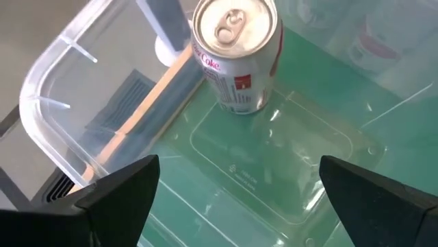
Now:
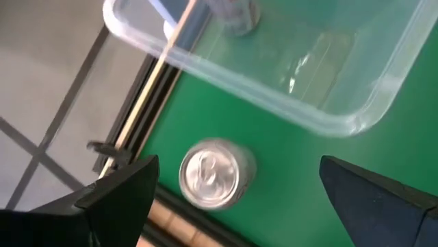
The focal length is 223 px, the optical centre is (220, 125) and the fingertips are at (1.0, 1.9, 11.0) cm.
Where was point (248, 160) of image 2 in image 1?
out of view
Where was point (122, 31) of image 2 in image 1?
[35, 126]
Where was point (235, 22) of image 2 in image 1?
[237, 106]
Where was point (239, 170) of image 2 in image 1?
out of view
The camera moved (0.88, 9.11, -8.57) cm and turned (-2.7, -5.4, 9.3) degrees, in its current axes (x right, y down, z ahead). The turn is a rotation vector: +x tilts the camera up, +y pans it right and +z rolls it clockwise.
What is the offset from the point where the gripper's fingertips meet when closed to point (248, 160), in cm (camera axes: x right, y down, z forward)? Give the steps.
In image 1: out of view, so can't triangulate
Depth by eye: about 23.8 cm
Right of the camera = (x - centre x) * depth / focal length = (248 - 220) * 23.8 / 223 = 3.0 cm
Down from the camera = (y - centre y) * depth / focal length = (160 - 125) * 23.8 / 223 = 3.7 cm
From the fingertips = (right, down, depth) - fingertips = (3.0, 3.7, 23.8) - (1.0, 1.9, 11.0) = (2.0, 1.8, 12.8) cm
Between the fingers? no
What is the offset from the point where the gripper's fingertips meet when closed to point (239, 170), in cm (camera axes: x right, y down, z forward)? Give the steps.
In image 1: out of view, so can't triangulate
Depth by eye: about 19.6 cm
Right of the camera = (x - centre x) * depth / focal length = (239 - 220) * 19.6 / 223 = 1.7 cm
Down from the camera = (y - centre y) * depth / focal length = (170 - 125) * 19.6 / 223 = 4.0 cm
From the fingertips = (right, down, depth) - fingertips = (1.7, 4.0, 19.6) - (1.0, 1.9, 11.0) = (0.7, 2.1, 8.6) cm
Between the fingers? no
